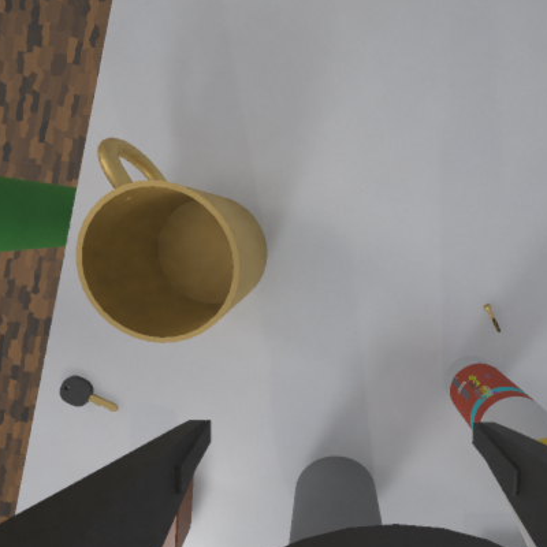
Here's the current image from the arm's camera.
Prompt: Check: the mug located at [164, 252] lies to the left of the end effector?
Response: Yes

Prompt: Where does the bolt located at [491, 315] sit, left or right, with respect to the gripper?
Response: right

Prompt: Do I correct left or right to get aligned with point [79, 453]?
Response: left

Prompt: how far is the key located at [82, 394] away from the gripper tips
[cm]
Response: 25.1

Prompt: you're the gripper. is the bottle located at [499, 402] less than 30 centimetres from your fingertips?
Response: Yes

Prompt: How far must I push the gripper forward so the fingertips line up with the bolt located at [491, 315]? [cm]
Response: 13.6

